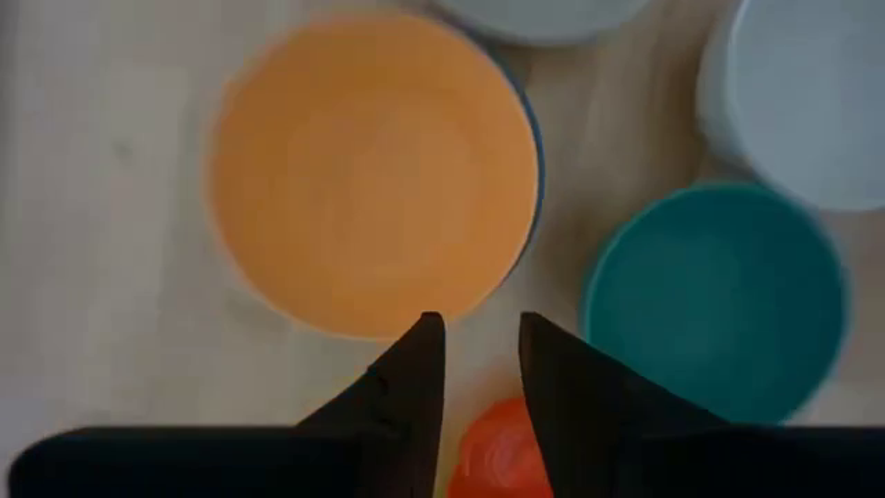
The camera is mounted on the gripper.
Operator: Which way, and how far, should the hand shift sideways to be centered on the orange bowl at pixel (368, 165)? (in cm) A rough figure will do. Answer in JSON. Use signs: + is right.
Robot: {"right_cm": -6}
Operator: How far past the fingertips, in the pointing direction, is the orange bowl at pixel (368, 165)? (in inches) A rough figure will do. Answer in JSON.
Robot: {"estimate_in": 8}
